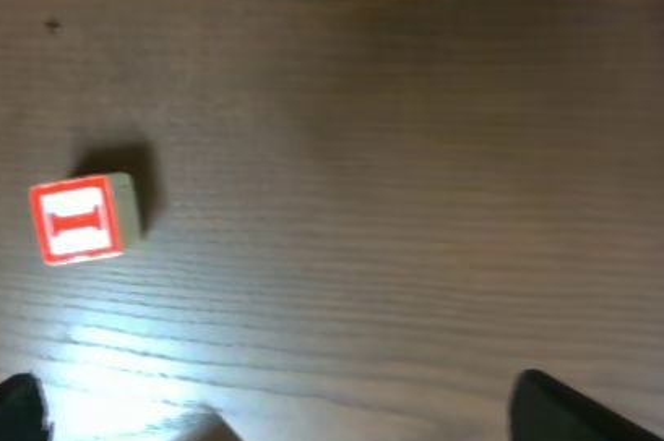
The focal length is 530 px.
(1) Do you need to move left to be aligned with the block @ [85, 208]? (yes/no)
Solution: Yes.
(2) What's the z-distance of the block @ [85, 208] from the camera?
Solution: 19.1 centimetres.
